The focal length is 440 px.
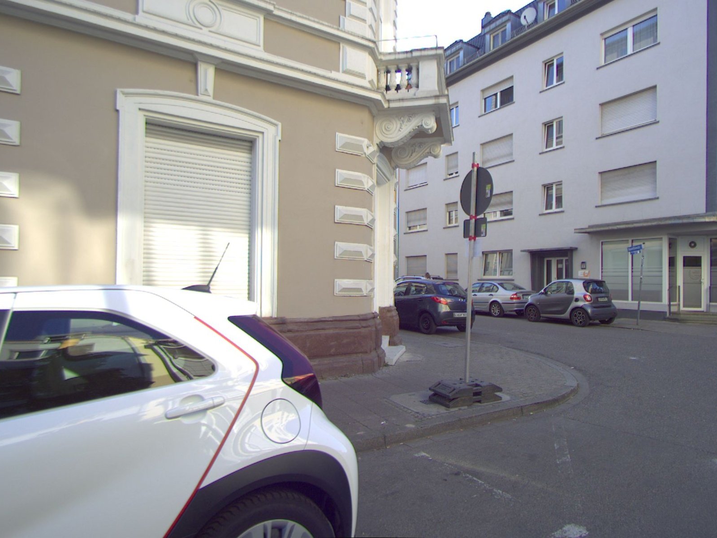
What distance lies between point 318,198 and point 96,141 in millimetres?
2858

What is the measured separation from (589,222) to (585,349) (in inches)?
409

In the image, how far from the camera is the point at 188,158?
5944 millimetres

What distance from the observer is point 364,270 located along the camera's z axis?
7.25m

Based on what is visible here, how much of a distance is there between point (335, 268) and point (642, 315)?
47.1 feet

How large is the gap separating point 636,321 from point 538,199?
24.4 feet

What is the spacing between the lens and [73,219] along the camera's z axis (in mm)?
5112

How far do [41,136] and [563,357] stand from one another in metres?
8.91

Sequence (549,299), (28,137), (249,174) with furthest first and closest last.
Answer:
(549,299), (249,174), (28,137)

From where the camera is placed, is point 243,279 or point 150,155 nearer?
point 150,155

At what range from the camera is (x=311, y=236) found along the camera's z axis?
6.59 m

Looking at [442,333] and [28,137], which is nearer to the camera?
[28,137]

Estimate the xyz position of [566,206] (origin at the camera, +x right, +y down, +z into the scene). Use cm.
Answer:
(901, -260, 1886)

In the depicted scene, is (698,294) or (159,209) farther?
(698,294)

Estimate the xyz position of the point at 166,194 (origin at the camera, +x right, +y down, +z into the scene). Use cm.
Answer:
(-250, -93, 586)

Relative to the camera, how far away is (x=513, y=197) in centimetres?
2120

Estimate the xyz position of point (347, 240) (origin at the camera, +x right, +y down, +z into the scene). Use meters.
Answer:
(-0.17, -0.42, 6.87)

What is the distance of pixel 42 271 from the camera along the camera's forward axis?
16.2ft

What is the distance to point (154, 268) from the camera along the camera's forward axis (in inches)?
228

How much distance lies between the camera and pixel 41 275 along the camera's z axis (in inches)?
195

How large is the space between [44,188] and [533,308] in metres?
14.8

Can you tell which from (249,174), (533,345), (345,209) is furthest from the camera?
(533,345)

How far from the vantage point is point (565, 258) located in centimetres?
1855
